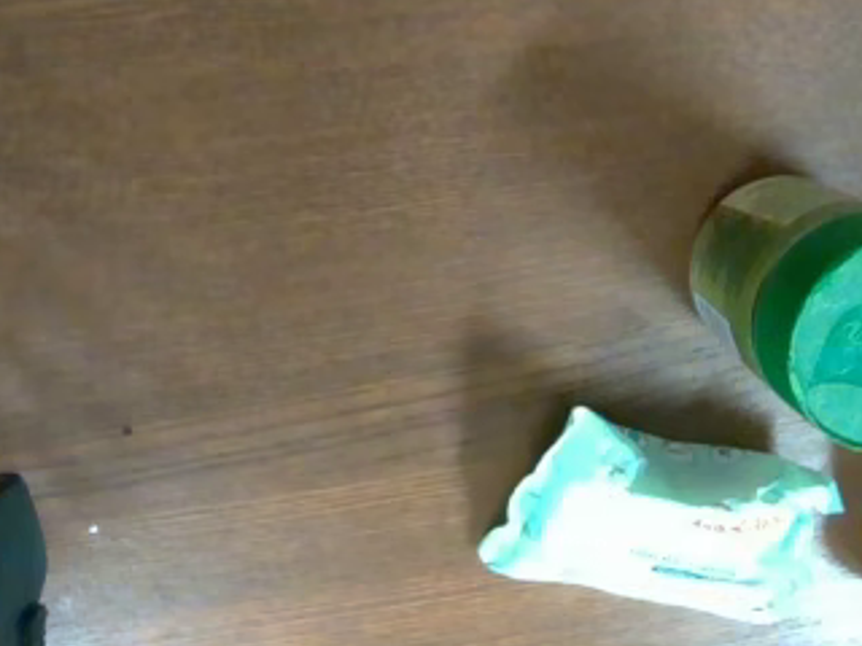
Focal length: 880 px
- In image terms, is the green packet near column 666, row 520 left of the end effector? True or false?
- false
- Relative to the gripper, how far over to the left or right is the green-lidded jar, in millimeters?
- 102 mm to the right
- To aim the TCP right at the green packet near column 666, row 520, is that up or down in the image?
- down
